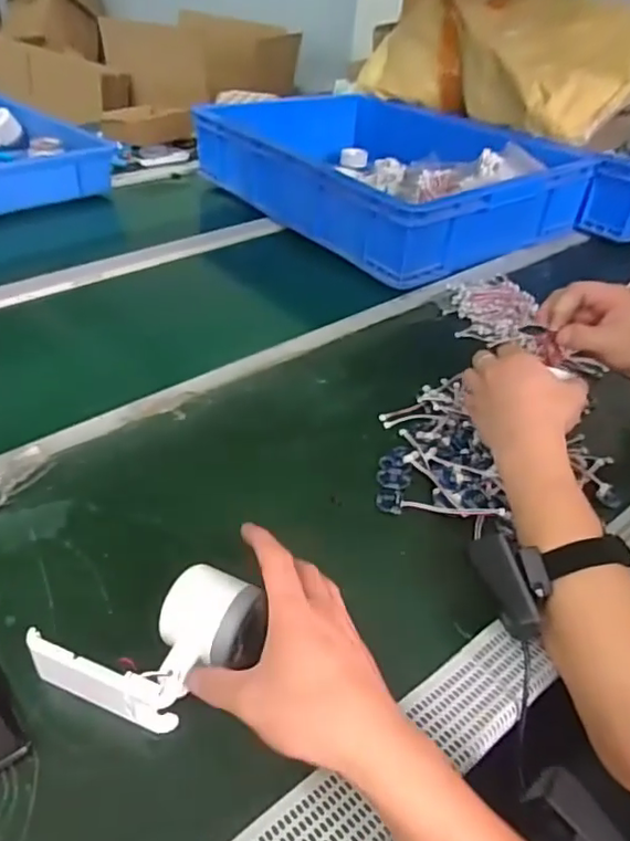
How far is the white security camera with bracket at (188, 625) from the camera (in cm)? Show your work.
Edge pixels: (41, 678), (264, 593)
True size ≈ 15.2 cm
Apparent size = √((264 − 41)² + (678 − 593)²) = 239 px
Focal length ≈ 620 px
Distance from the camera = focal length × true size / apparent size = 620 × 15.2 / 239 = 39.4 cm
